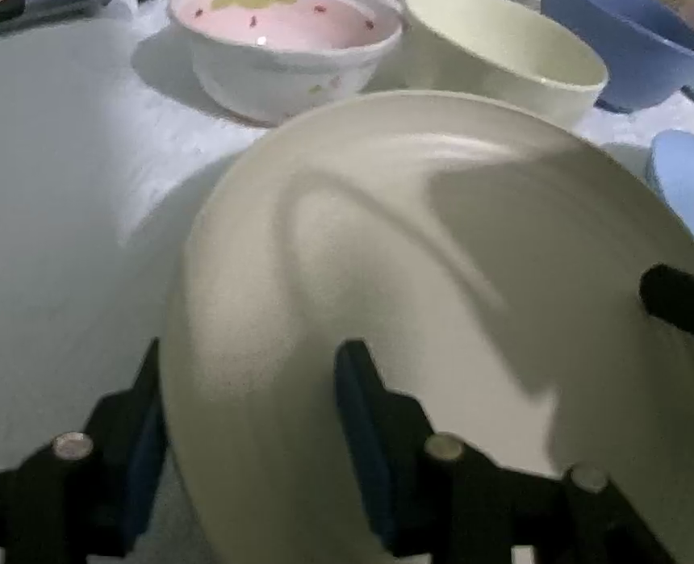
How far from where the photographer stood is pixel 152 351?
10.4cm

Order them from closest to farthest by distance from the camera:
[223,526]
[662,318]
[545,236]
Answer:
[223,526] < [662,318] < [545,236]

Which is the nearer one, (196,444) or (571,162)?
(196,444)

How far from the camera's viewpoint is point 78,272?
16.4 cm

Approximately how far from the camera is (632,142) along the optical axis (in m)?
0.317

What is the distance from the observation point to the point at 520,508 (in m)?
0.077

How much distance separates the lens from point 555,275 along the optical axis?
0.562 feet

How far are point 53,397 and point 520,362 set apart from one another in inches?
5.79

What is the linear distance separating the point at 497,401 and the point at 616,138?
269 mm

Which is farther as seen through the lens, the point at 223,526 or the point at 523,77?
the point at 523,77

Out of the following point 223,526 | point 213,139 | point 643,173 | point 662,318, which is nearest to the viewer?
point 223,526

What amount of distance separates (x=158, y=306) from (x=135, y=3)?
26.0cm

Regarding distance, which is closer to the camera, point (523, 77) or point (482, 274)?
point (482, 274)

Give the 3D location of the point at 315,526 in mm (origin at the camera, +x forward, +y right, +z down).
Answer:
(102, -5, 55)

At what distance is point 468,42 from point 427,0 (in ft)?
0.147

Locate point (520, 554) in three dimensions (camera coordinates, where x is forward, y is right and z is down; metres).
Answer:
(0.113, 0.050, 0.073)

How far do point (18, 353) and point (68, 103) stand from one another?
0.508 ft

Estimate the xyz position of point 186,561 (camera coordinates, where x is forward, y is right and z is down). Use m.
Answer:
(0.115, -0.040, 0.078)

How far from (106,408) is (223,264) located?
2.07 inches

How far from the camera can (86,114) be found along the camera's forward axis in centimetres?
22.2

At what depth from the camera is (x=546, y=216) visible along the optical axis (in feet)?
0.602

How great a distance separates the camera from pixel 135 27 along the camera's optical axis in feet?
0.949

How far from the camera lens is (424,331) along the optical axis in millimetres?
149
